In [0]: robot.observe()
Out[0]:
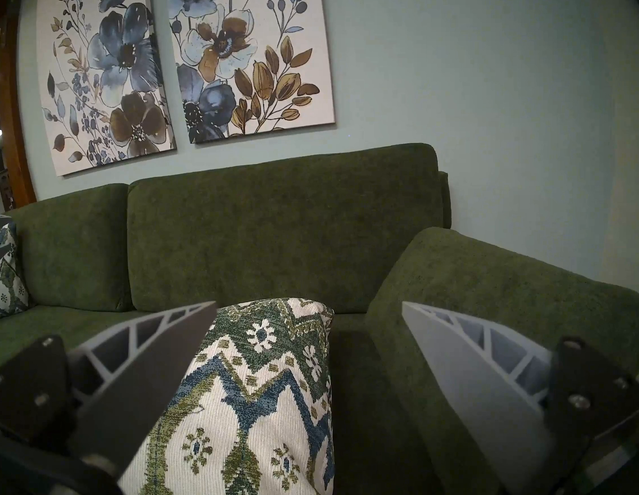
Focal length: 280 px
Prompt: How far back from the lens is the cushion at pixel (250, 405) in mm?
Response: 268

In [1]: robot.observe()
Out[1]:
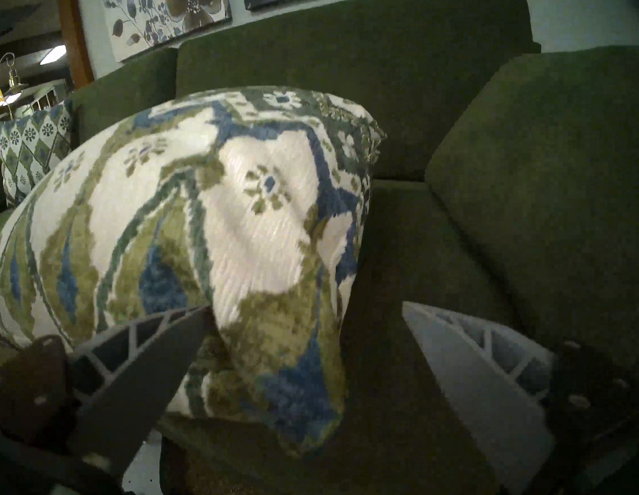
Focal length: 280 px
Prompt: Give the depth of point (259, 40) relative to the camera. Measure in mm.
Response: 647

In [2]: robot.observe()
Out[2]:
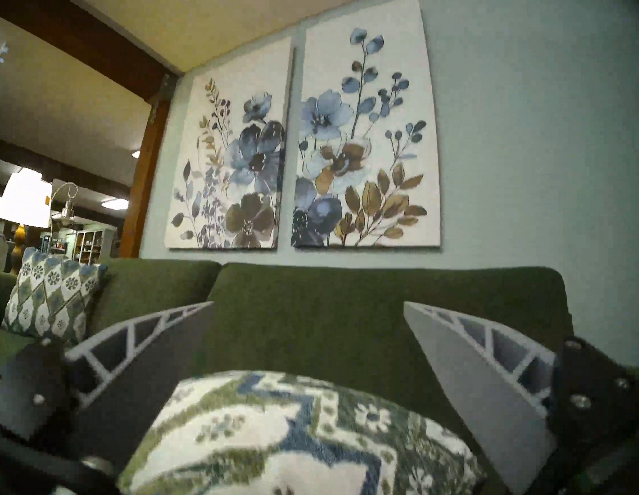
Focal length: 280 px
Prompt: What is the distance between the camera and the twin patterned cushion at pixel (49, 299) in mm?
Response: 920

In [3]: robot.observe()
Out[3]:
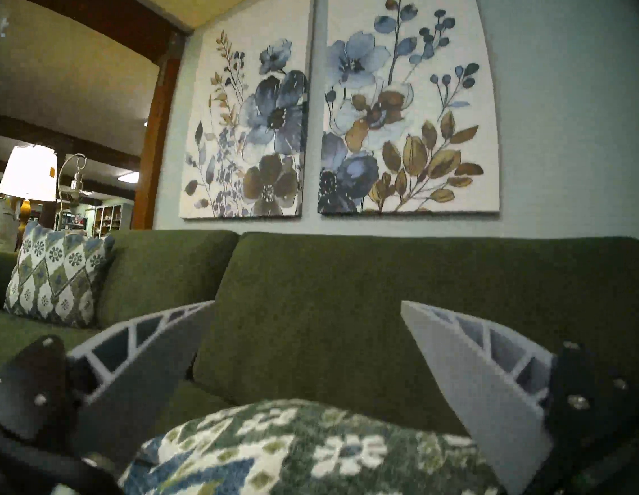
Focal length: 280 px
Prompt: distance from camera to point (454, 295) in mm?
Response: 482

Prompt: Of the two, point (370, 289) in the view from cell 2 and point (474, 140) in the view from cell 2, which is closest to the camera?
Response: point (370, 289) in the view from cell 2

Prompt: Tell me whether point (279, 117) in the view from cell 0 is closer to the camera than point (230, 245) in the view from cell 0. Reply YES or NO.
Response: NO.

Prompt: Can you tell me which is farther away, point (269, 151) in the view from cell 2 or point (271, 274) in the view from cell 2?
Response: point (269, 151) in the view from cell 2

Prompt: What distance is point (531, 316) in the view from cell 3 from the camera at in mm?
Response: 410

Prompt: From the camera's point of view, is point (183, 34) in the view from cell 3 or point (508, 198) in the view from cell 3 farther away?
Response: point (183, 34) in the view from cell 3

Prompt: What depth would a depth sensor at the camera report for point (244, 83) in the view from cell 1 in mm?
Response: 681

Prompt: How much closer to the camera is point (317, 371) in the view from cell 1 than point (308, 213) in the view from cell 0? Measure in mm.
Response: 638

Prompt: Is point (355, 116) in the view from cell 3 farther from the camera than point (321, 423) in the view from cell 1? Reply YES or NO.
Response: YES.

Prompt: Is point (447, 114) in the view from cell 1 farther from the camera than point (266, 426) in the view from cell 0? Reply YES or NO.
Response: YES.

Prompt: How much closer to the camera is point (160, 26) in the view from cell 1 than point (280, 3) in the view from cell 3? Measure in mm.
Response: 188

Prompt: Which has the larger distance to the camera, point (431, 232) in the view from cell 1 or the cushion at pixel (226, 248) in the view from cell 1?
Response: point (431, 232) in the view from cell 1

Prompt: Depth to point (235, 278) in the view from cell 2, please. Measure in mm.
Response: 902

